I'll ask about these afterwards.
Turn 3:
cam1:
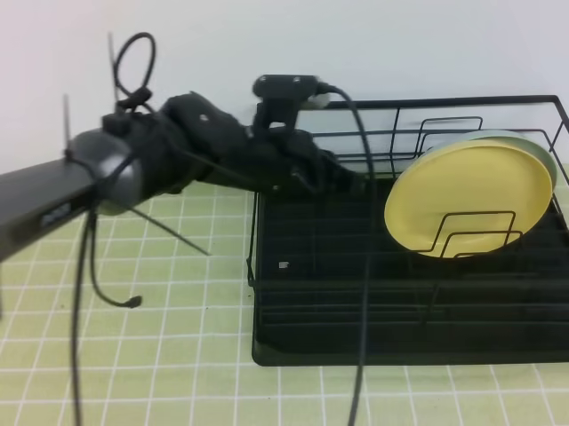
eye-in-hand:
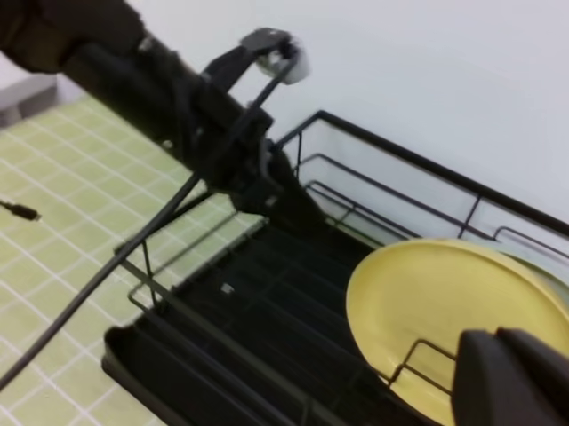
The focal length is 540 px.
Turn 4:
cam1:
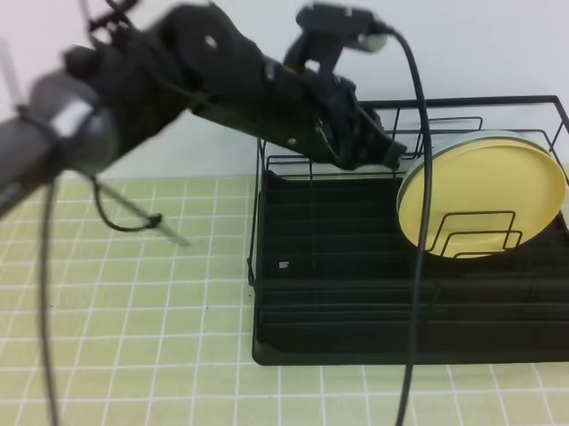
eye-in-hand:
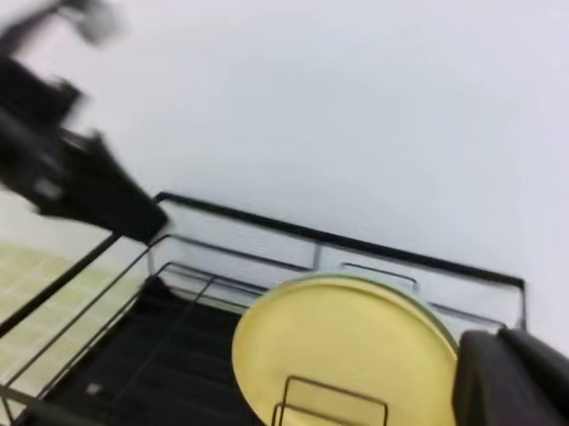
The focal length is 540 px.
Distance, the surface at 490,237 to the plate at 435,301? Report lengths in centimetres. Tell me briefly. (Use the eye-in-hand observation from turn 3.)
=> Approximately 17.2 centimeters.
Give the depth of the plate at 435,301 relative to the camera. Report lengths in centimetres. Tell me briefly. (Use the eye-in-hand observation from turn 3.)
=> Approximately 43.9 centimeters.
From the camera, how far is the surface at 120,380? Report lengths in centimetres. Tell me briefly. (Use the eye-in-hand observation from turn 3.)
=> Roughly 47.3 centimeters.
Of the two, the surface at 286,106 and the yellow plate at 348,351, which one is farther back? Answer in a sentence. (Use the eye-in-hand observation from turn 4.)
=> That would be the surface at 286,106.
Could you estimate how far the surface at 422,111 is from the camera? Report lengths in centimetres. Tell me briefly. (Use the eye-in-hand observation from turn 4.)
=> Roughly 49.3 centimeters from the viewpoint.
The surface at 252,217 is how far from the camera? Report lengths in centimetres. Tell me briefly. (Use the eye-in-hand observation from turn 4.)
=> Approximately 60.9 centimeters.
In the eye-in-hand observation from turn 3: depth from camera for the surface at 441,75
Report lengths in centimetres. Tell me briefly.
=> Maybe 51.0 centimeters.
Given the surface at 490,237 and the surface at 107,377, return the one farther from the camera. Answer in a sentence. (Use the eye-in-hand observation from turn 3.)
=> My answer is the surface at 490,237.
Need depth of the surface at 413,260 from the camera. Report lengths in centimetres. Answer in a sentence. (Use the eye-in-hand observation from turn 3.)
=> The camera is 42.9 centimeters from the surface at 413,260.
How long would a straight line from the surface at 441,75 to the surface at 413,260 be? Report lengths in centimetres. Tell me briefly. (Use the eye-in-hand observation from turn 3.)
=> About 19.3 centimeters.
